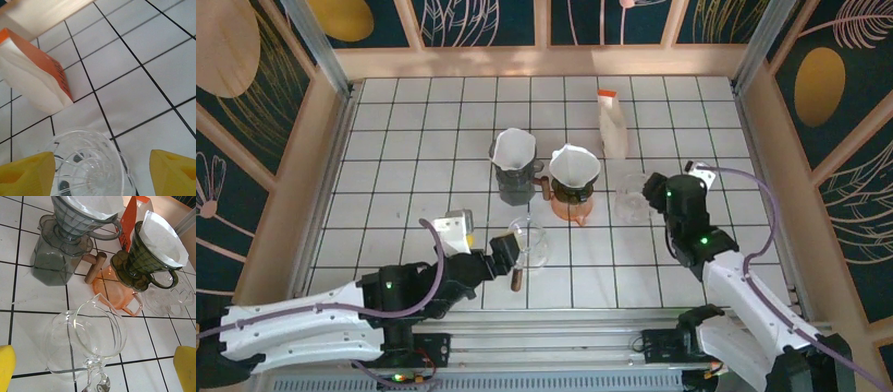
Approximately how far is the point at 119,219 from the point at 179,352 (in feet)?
1.994

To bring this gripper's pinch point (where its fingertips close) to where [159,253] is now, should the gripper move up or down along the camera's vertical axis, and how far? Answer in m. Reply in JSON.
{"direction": "up", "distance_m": 0.093}

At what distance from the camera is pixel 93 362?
0.608ft

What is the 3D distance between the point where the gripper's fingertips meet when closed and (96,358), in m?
0.100

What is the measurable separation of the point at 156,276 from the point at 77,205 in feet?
1.352

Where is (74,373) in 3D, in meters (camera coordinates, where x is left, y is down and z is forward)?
(0.039, 0.131, 0.263)

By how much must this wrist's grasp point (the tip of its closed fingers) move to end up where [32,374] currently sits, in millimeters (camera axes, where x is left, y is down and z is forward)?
(95, 85, 139)

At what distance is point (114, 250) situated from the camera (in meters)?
0.491

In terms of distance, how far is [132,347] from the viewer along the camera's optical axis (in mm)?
346

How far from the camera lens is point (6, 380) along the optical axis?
8.5cm

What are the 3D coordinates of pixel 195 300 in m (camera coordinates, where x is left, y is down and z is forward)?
(-0.345, 0.024, 0.580)

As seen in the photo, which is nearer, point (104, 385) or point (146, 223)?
point (104, 385)

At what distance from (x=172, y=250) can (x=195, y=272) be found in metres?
0.507

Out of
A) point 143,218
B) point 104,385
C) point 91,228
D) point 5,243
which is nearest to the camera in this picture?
point 104,385

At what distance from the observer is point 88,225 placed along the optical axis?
0.210 m

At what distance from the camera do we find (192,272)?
686 millimetres

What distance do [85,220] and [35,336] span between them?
0.636ft

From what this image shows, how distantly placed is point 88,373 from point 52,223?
0.231 meters

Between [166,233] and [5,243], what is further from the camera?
[5,243]

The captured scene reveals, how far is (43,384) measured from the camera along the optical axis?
23.4 centimetres

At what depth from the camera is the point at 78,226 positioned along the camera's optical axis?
0.215 metres

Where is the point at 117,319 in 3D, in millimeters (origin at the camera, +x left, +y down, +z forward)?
(-42, 58, 362)

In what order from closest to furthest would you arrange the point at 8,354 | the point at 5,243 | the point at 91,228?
1. the point at 8,354
2. the point at 91,228
3. the point at 5,243

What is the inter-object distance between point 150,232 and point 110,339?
210mm

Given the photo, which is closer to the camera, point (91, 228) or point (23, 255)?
point (91, 228)

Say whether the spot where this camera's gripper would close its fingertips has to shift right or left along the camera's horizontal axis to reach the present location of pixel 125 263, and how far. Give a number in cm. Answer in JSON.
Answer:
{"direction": "right", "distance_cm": 5.6}

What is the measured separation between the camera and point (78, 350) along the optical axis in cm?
28.5
